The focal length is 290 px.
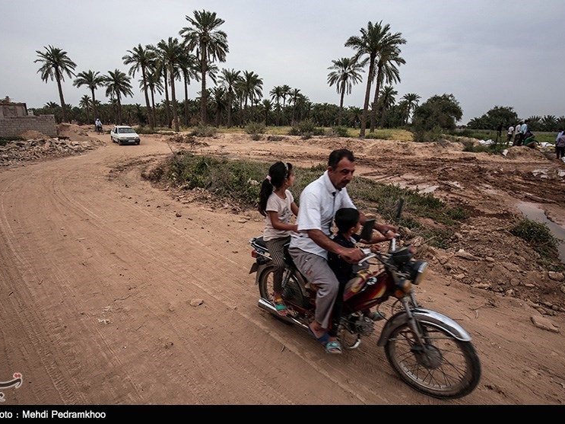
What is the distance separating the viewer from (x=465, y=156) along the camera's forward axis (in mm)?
19670

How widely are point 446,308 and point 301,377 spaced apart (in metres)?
2.28

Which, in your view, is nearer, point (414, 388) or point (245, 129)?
point (414, 388)

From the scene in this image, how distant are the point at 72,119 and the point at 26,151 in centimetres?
7858

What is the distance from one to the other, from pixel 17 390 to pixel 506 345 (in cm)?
476

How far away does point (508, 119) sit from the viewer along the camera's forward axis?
52.2 metres

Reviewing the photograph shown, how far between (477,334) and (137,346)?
12.4 feet

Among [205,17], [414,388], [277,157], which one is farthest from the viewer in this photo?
[205,17]

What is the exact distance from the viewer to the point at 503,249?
18.2 ft

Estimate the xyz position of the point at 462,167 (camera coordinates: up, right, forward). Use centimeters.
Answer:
(235, 942, 1535)

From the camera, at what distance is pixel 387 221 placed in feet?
21.9

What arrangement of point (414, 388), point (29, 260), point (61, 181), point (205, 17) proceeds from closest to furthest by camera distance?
point (414, 388), point (29, 260), point (61, 181), point (205, 17)

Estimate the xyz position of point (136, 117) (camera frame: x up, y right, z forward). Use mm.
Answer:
(25484, -39440, 79655)

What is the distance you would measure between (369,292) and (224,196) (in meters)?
6.13

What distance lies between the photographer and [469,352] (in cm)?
233

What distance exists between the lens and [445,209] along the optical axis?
809 centimetres

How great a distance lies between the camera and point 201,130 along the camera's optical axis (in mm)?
29986

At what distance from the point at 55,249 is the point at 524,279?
7644 mm

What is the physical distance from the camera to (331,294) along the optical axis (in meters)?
2.60

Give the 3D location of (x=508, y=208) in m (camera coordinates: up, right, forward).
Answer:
(0.11, 6.76, 8.78)

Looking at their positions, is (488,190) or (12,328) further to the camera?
(488,190)

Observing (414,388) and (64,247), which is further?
(64,247)

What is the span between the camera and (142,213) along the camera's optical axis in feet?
23.1
